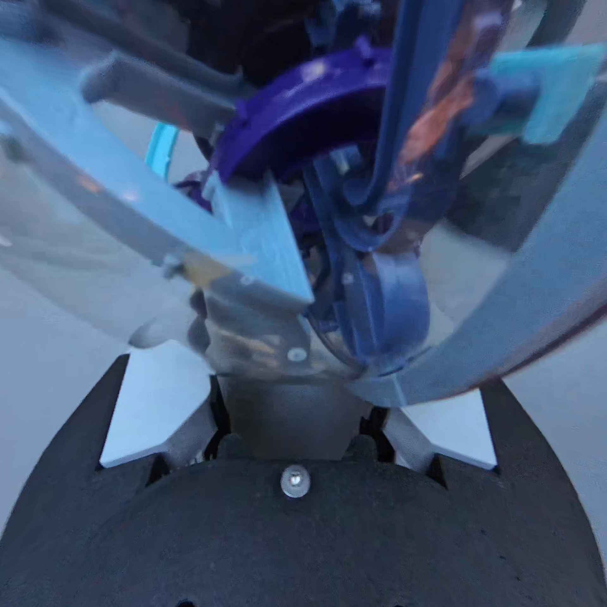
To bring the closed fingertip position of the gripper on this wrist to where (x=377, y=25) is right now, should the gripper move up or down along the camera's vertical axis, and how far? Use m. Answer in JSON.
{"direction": "up", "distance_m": 0.039}

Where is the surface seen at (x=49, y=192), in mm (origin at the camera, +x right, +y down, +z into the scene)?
(-106, -46, 107)

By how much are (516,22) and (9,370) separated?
10.39 inches

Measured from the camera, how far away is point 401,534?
0.142 feet

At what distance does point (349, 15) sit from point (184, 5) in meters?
0.030

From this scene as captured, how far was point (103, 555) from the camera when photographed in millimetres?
41

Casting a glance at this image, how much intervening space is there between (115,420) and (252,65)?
91 mm

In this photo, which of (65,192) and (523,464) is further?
(523,464)

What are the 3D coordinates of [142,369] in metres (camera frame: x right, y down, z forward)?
(-0.050, 0.021, 0.080)

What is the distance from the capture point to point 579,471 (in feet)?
0.402

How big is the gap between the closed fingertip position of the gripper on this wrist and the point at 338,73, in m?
0.110

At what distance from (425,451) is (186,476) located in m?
0.053

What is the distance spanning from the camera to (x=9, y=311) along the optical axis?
15.8 centimetres

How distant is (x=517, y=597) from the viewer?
37mm

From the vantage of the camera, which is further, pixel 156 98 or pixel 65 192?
pixel 156 98

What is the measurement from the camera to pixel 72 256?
0.157 m

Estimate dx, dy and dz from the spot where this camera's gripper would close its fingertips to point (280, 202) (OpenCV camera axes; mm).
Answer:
(-5, -9, -94)

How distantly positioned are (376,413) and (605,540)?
0.458ft

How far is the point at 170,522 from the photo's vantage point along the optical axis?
0.045 metres

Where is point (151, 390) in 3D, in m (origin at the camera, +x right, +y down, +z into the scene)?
(-0.044, 0.025, 0.073)

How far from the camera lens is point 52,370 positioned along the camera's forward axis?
0.482 feet

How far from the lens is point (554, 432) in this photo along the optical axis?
128 mm

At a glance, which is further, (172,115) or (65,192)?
(172,115)

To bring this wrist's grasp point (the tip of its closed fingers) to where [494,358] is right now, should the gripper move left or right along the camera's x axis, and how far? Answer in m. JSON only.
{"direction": "right", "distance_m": 0.027}

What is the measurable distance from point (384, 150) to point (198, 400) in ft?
0.240
